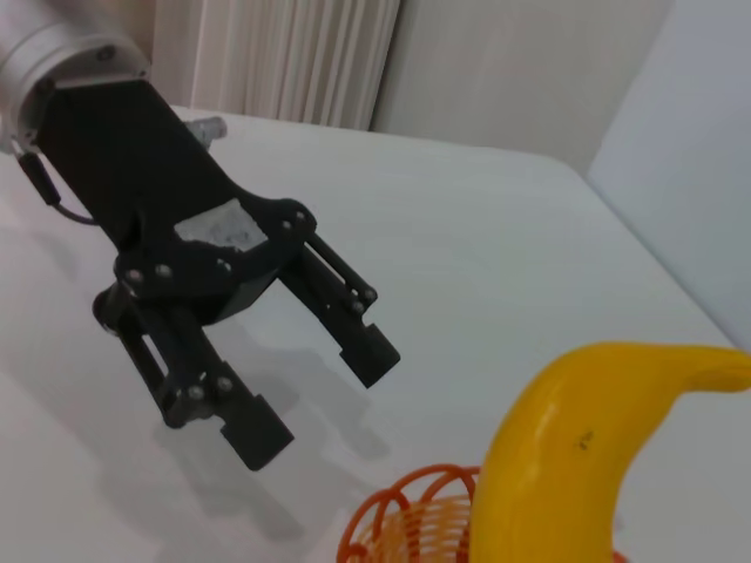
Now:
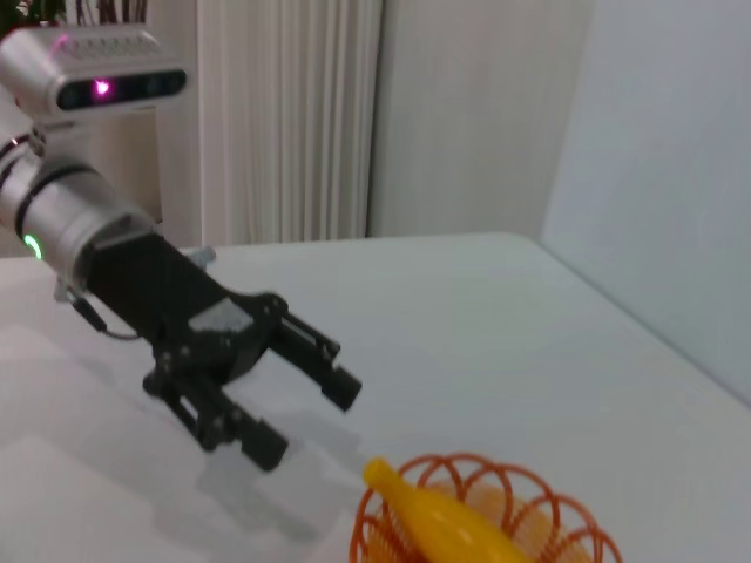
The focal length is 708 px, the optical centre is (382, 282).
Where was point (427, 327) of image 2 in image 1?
[459, 267]
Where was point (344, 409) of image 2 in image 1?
[367, 386]
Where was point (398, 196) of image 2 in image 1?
[413, 89]
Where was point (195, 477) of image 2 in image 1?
[156, 430]
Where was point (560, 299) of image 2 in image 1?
[613, 256]
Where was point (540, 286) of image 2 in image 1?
[590, 236]
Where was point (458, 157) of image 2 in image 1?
[491, 59]
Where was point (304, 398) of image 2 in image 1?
[305, 338]
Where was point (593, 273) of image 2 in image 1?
[651, 231]
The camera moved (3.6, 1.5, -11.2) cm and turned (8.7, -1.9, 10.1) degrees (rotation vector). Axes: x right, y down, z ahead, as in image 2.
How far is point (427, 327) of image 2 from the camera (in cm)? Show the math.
Match in image 1: (459, 267)
Lens distortion: small
Corrected for the turn = (459, 267) rotated by (-8.7, 1.9, -10.1) degrees = (489, 359)
Disparity in x = 489 − 427 = 62 px
Pixels from centre = 489 − 382 = 107 px
Depth = (focal length × move right − pixels from centre × move ahead) / disparity = (708 × 3.6 − 107 × (-11.2)) / 62 = (2548.8 − (-1198.4)) / 62 = 3747.2 / 62 = 60.4 cm
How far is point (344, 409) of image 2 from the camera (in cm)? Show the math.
Match in image 1: (367, 386)
Lens distortion: small
Corrected for the turn = (367, 386) rotated by (-8.7, 1.9, -10.1) degrees = (419, 498)
Disparity in y = 498 − 409 = 89 px
Pixels from centre = 498 − 282 = 216 px
Depth = (focal length × move down − pixels from centre × move ahead) / disparity = (708 × 1.5 − 216 × (-11.2)) / 89 = (1062 − (-2419.2)) / 89 = 3481.2 / 89 = 39.1 cm
